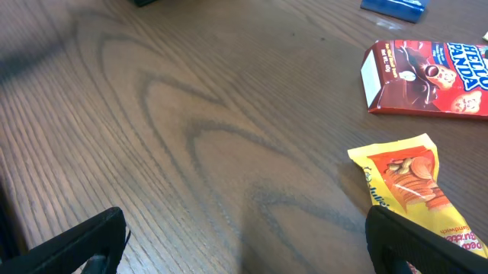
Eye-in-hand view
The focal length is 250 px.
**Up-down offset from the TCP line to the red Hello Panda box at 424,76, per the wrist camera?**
30 mm up.

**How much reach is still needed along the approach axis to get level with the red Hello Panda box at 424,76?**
144 mm.

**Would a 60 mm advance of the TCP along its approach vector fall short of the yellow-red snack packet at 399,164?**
Yes.

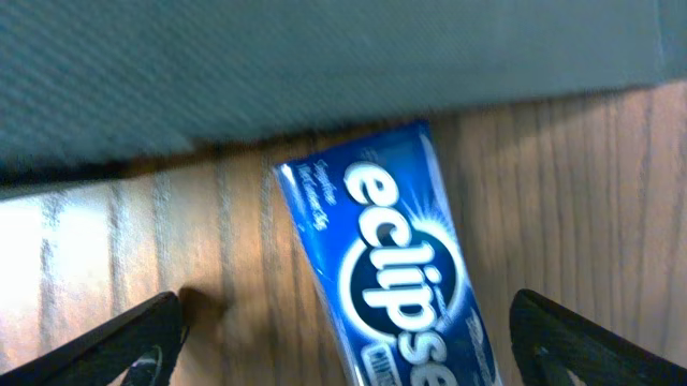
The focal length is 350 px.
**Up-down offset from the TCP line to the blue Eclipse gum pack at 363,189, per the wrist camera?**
38 mm up.

